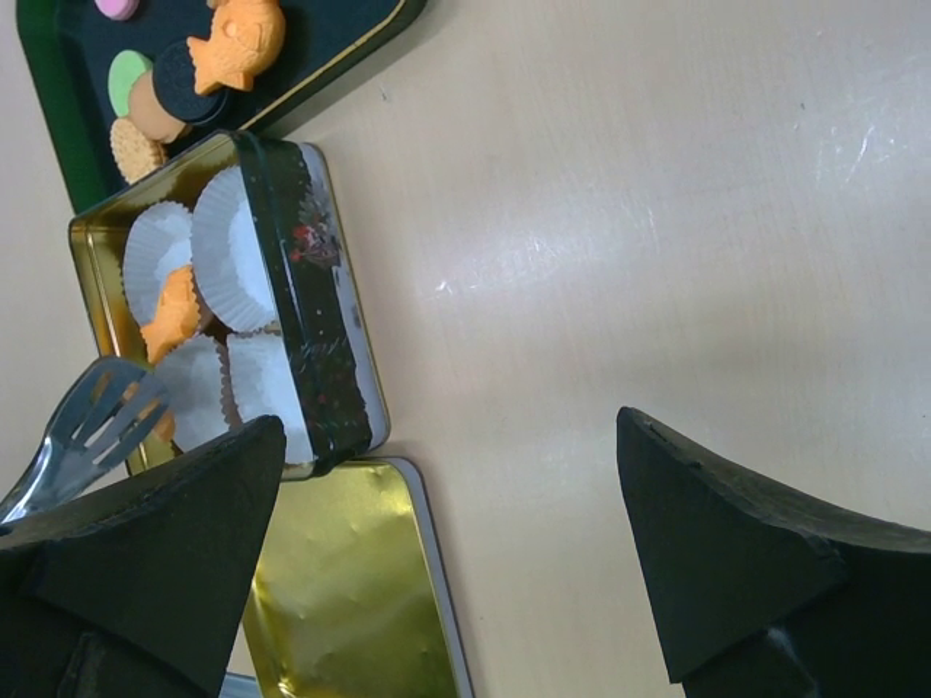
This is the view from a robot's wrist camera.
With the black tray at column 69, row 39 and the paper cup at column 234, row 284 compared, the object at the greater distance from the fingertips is the black tray.
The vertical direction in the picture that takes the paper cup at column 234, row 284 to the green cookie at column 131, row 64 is up.
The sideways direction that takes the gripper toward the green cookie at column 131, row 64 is left.
